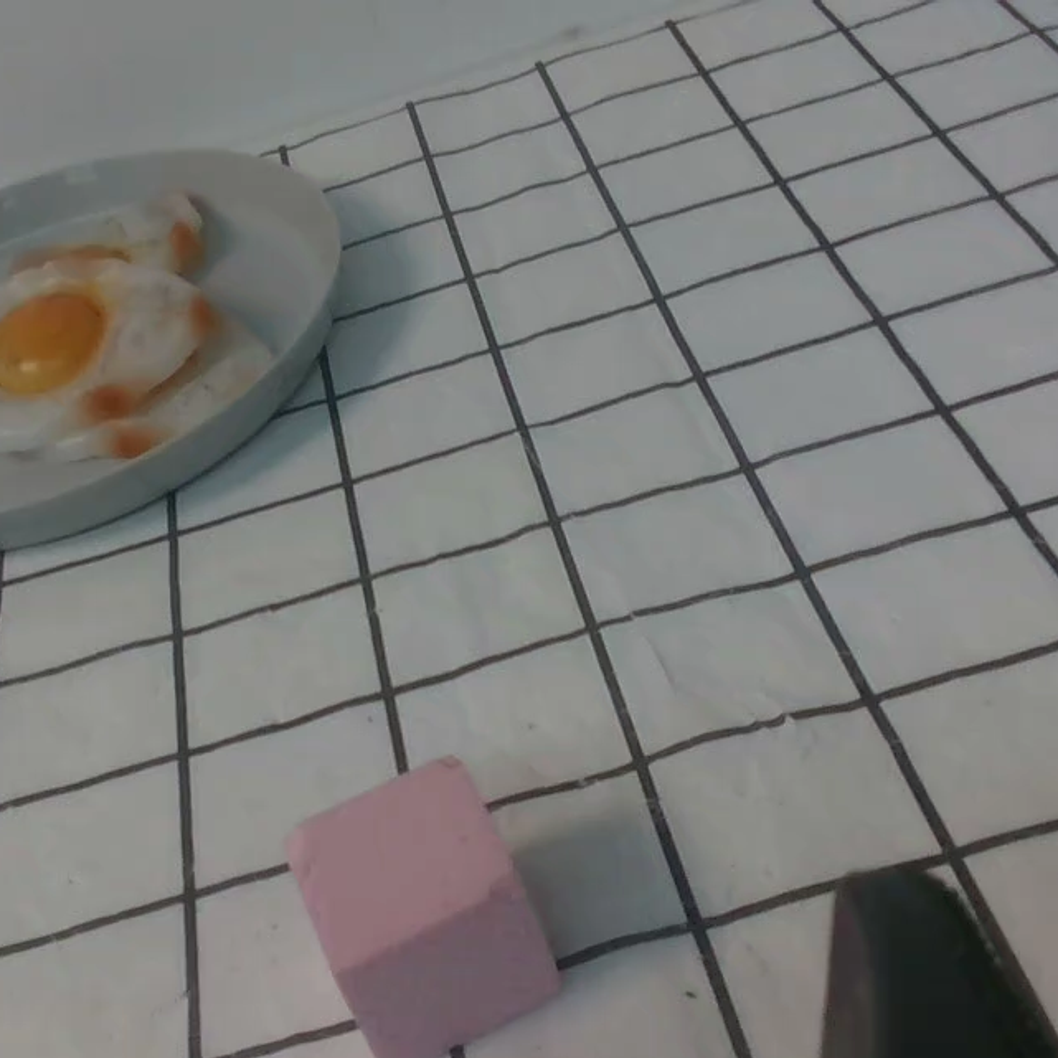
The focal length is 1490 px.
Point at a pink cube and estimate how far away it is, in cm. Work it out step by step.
Pixel: (421, 915)
Opposite edges: (363, 792), (479, 1036)
Size in the image = sqrt((479 - 363)**2 + (1036 - 792)**2) = 270 px
True size ~ 4.8 cm
Distance from the camera = focal length * true size / size in the image = 1490 * 4.8 / 270 = 26.5 cm
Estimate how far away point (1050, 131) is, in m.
0.428
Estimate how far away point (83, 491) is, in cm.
39.1
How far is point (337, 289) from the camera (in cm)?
43.0
